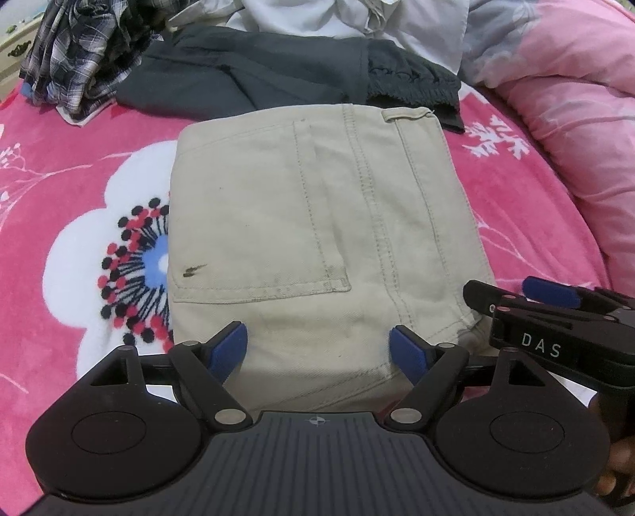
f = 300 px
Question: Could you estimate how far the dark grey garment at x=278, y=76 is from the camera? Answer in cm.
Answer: around 23.9 cm

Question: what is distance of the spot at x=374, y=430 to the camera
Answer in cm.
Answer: around 5.6 cm

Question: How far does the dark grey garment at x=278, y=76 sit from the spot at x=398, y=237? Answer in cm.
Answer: around 19.2 cm

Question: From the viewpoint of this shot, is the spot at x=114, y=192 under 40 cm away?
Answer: yep

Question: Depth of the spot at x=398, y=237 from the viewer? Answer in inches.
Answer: around 6.9 in

